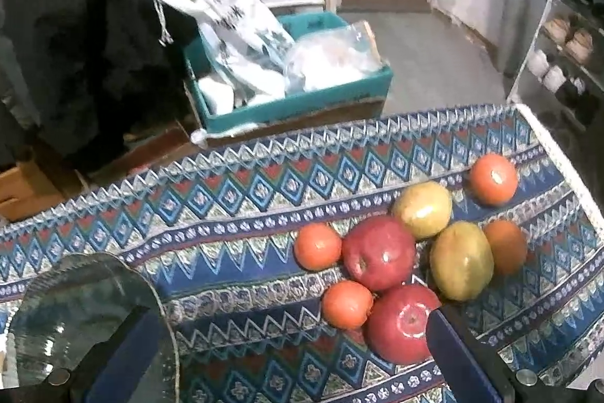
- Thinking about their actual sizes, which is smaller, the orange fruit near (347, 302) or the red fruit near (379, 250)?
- the orange fruit
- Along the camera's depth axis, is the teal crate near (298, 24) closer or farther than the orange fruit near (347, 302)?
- farther
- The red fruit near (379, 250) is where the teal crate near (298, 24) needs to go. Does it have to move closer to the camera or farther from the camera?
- closer
